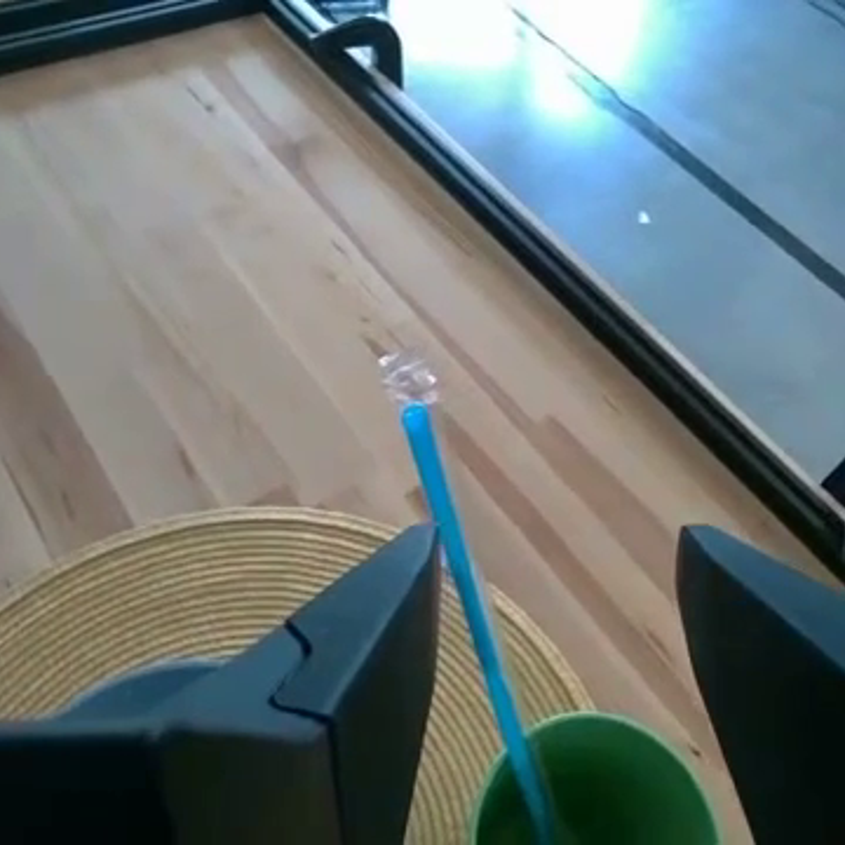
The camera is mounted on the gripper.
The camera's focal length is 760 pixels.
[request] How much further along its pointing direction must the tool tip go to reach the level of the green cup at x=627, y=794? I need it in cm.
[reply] 12.9
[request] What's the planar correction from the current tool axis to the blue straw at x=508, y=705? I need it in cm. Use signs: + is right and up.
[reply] (-0.8, -11.5)
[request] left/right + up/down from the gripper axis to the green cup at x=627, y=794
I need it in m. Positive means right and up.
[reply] (+0.040, -0.182)
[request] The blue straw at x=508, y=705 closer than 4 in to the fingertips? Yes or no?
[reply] no
